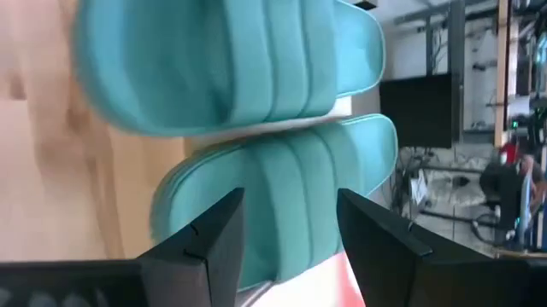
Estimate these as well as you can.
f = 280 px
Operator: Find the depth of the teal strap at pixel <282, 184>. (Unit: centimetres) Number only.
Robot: 16.3
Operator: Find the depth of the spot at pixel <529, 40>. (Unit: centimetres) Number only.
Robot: 213.4
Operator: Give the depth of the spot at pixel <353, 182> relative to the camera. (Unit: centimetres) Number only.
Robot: 19.4
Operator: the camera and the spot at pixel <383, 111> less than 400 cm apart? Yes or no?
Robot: yes
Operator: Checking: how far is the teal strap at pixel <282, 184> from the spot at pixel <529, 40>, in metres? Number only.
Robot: 2.923
